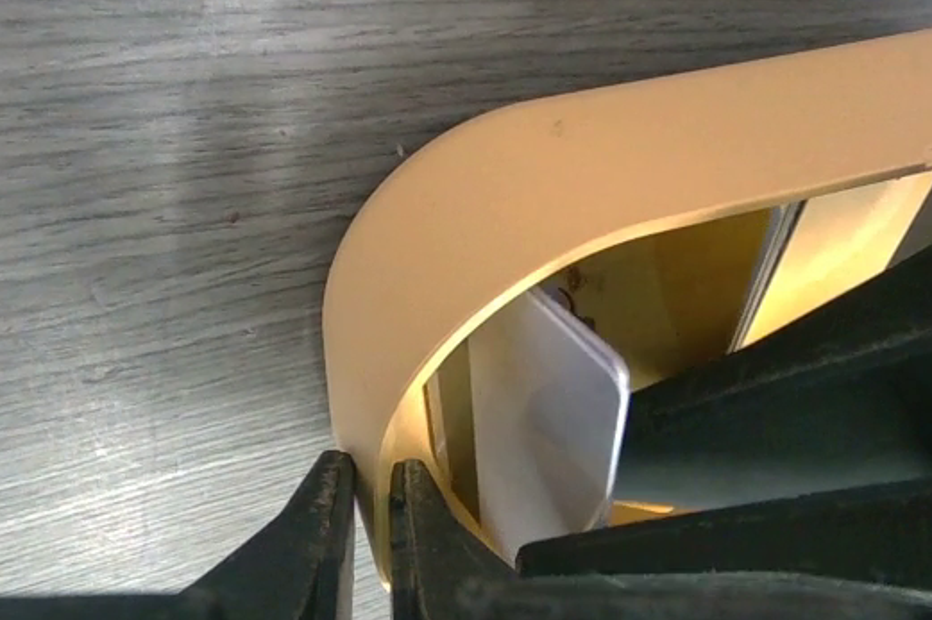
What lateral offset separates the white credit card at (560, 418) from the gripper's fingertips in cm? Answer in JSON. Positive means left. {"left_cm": -3}
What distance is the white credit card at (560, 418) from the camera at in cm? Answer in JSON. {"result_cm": 12}
